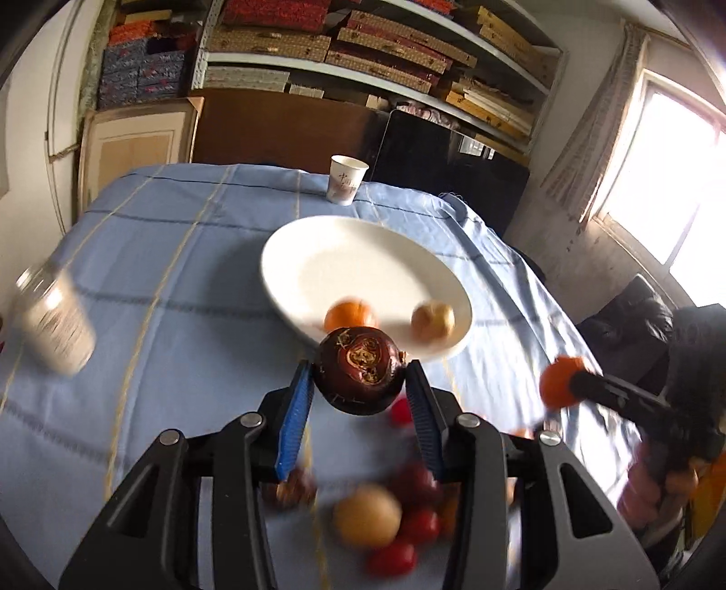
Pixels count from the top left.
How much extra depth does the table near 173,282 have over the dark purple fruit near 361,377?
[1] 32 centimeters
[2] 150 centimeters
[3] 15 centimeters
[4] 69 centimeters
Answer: [3] 15 centimeters
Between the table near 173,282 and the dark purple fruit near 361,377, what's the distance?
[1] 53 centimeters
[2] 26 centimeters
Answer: [2] 26 centimeters
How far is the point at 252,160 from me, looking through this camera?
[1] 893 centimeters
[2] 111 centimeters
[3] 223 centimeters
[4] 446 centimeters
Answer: [2] 111 centimeters
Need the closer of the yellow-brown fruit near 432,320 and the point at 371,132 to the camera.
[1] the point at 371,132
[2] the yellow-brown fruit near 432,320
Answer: [2] the yellow-brown fruit near 432,320
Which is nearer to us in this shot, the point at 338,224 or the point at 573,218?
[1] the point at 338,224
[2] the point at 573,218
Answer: [1] the point at 338,224
